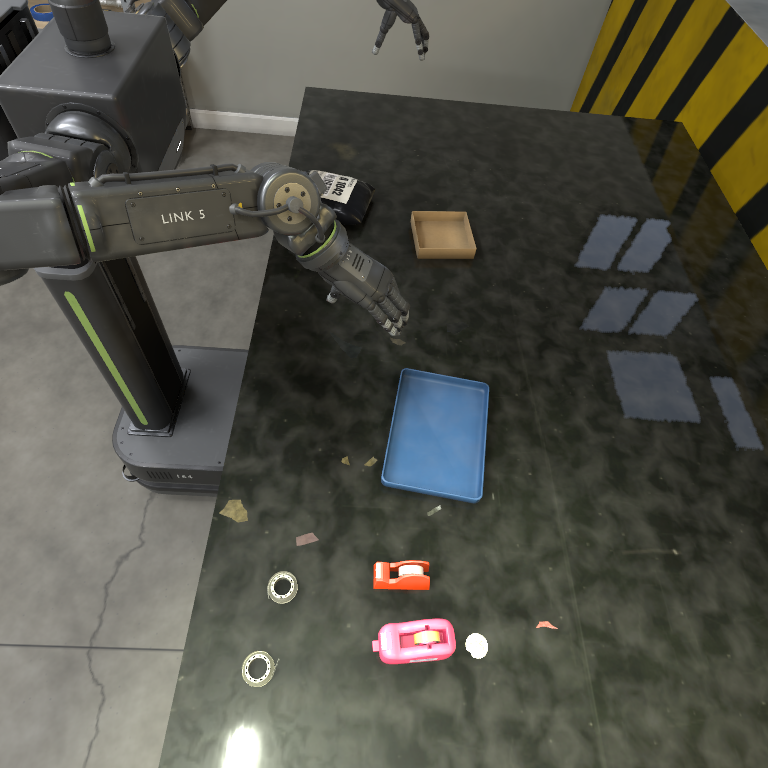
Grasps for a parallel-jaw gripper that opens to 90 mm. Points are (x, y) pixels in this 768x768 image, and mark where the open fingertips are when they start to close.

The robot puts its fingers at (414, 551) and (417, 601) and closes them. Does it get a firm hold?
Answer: Yes

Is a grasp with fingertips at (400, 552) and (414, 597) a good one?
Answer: Yes

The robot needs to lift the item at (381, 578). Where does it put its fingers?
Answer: [[403, 557], [403, 592]]

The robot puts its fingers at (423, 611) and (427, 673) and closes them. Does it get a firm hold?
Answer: Yes

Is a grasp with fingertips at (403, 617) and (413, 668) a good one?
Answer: Yes

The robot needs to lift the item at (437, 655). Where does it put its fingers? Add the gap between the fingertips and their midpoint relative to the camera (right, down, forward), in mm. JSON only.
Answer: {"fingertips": [[414, 615], [418, 670]], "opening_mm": 70, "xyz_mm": [45, 359, 715]}

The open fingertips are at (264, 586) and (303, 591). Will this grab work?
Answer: Yes

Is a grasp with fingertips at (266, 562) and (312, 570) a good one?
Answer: No

